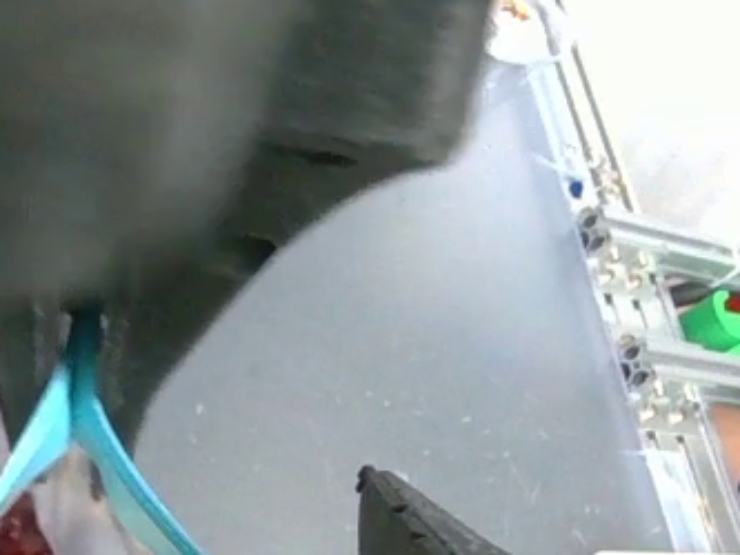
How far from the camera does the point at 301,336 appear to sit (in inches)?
23.57

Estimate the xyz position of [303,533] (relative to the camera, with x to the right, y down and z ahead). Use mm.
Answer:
(-37, 142, 525)

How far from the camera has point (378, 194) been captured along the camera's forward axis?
71.1 cm

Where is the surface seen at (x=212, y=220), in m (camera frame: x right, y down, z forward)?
(-0.016, -0.006, 0.099)

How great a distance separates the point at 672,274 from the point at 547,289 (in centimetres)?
14.5

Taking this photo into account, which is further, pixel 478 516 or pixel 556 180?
pixel 556 180

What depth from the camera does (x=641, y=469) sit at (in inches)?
27.85

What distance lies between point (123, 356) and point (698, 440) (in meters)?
0.70

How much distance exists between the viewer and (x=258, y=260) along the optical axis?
0.358 ft

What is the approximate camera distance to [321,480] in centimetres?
55.0

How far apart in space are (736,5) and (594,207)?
1.796 ft

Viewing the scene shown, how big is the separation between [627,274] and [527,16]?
0.797 ft

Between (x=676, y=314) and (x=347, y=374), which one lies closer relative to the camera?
(x=347, y=374)

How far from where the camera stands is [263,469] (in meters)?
0.53

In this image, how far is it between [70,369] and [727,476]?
0.70 meters

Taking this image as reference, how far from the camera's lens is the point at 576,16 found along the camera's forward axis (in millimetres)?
1104

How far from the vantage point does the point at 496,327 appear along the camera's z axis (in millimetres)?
704

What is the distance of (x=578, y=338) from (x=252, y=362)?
28.4cm

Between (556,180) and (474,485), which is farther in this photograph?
(556,180)

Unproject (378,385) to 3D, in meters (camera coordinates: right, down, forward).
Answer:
(0.004, 0.068, 0.614)

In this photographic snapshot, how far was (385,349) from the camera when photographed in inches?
24.96
